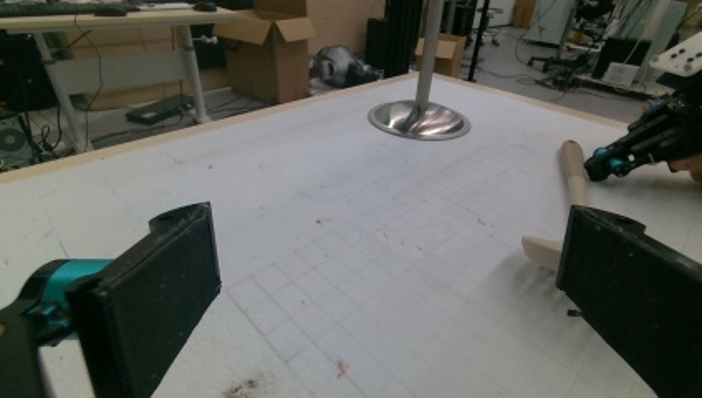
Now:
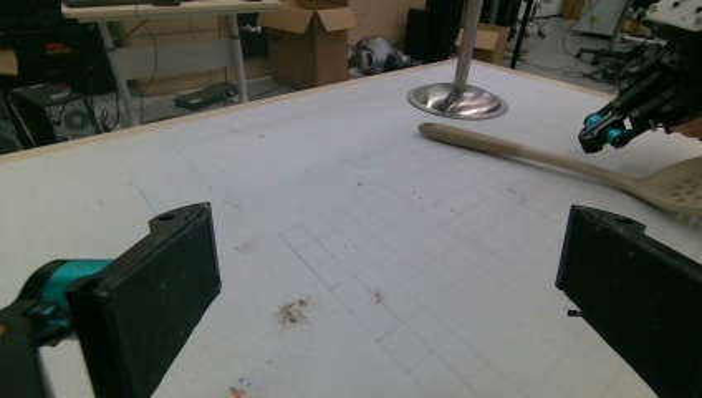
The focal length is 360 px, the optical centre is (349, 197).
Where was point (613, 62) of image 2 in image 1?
[562, 69]
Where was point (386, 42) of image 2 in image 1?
[347, 52]
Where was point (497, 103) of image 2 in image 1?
[459, 121]
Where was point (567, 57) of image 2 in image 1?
[520, 64]
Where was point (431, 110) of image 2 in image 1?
[393, 130]
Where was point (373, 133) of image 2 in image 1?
[333, 159]
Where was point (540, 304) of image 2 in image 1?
[520, 361]
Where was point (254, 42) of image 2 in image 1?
[210, 52]
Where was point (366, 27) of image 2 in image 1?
[326, 37]
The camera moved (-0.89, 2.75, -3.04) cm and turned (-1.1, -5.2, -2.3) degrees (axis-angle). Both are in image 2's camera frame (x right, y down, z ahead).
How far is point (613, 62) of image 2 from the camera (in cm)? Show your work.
Same point in image 1: (562, 69)
Lens distortion: small
Without the rotation = (562, 69) rotated by (1.1, 5.2, 2.3) degrees = (616, 63)
Shift in x = 616 − 613 = 3 px, too small to triangulate
Depth ≈ 302.0 cm
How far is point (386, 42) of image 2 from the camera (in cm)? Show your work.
Same point in image 1: (347, 52)
Lens distortion: small
Without the rotation = (347, 52) rotated by (1.1, 5.2, 2.3) degrees = (386, 44)
Shift in y = 44 − 42 = 2 px, too small to triangulate
Depth ≈ 247.3 cm
